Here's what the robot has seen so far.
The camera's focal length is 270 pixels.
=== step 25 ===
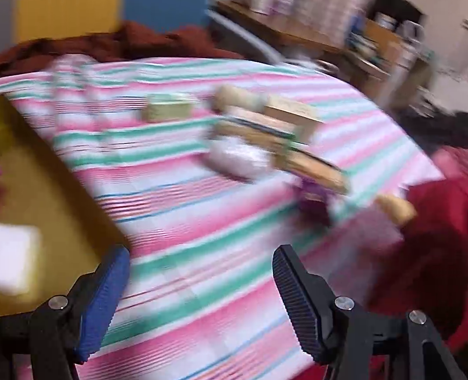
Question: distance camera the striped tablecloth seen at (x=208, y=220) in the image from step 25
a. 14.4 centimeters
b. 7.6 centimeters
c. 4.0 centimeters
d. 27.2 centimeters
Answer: d

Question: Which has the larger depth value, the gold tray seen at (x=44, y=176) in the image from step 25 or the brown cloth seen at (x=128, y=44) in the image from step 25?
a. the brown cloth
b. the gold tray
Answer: a

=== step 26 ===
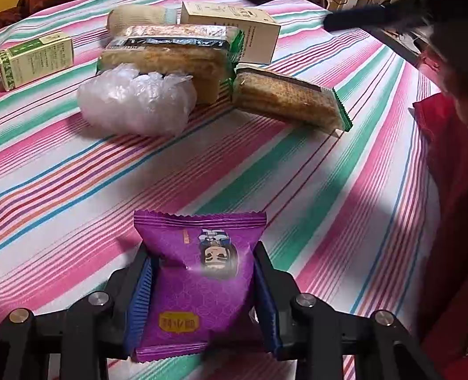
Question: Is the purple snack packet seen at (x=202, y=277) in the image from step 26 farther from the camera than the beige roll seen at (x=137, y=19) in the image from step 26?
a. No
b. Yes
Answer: a

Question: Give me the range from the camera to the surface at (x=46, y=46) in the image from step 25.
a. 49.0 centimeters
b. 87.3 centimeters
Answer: a

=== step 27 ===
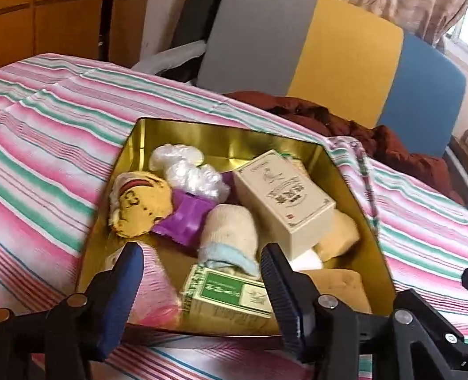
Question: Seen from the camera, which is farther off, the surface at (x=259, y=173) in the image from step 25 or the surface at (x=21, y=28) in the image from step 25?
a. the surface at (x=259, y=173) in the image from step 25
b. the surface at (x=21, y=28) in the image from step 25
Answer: b

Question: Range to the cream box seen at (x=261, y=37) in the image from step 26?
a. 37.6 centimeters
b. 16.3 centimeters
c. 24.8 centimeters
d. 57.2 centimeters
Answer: c

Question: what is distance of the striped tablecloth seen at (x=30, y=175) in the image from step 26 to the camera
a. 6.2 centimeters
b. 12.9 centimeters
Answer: b

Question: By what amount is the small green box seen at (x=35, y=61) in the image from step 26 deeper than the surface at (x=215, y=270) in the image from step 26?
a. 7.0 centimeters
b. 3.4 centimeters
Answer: a

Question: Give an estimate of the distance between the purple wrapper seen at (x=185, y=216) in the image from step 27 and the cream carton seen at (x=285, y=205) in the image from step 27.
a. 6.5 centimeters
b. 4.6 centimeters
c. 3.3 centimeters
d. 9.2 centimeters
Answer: d

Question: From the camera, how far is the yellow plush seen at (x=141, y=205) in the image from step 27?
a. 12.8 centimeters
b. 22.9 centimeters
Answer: b

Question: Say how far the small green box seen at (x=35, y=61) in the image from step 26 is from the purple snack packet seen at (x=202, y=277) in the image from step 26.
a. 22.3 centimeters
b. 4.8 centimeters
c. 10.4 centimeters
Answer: a

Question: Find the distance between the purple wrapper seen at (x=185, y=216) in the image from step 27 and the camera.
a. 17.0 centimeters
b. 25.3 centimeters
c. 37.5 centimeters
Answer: b

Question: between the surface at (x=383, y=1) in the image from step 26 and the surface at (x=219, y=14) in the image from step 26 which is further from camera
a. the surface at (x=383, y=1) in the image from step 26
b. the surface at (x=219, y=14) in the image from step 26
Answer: a

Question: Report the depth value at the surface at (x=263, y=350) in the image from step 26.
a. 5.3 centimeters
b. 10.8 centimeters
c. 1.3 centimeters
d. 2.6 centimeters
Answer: b

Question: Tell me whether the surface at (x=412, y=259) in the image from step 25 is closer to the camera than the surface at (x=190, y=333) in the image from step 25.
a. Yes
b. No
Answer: b

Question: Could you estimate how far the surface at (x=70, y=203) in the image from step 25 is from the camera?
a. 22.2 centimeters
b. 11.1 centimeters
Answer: a

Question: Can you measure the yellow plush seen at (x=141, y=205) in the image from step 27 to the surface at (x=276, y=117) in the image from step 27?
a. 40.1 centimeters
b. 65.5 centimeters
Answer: a

